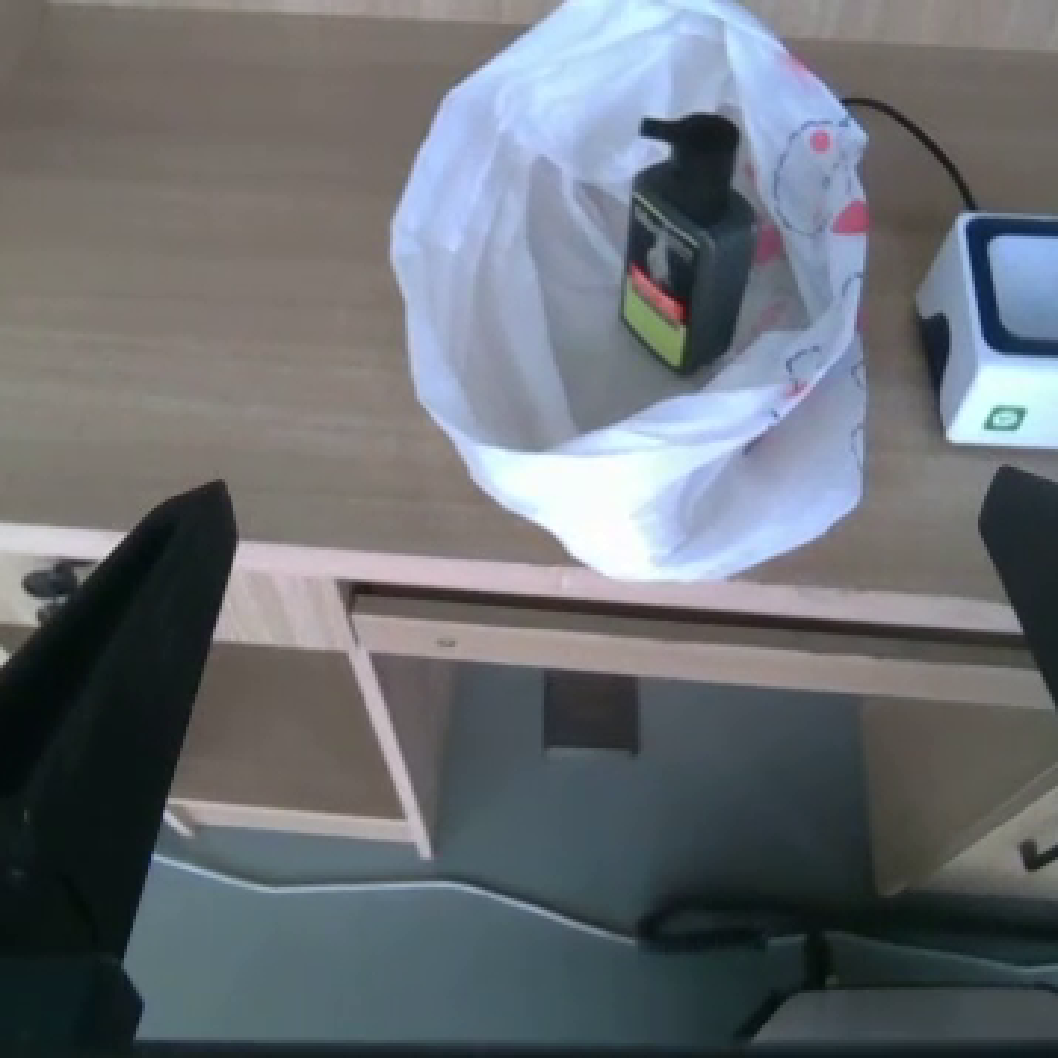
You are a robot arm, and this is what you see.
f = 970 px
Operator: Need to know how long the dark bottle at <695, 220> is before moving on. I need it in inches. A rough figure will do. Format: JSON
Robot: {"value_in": 5}
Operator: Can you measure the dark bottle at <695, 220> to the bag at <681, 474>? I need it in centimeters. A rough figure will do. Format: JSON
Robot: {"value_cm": 13}
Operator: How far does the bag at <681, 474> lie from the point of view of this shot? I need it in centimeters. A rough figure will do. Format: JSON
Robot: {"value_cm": 41}
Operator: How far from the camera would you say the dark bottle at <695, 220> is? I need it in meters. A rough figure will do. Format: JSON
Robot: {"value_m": 0.46}
